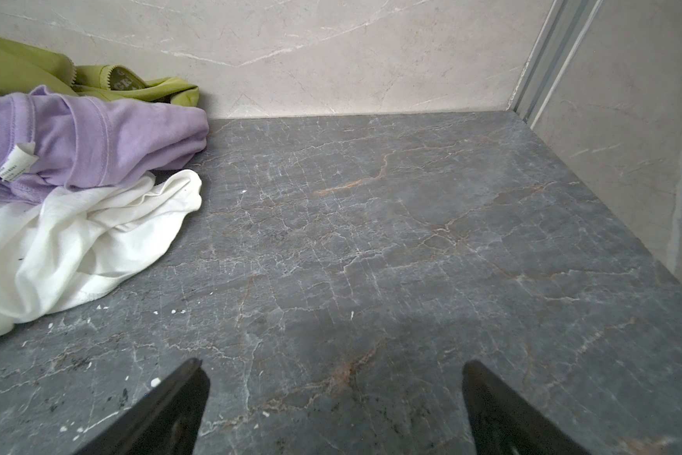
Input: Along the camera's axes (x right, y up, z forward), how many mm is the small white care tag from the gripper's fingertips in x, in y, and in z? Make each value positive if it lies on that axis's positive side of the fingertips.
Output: (-222, 91, 94)
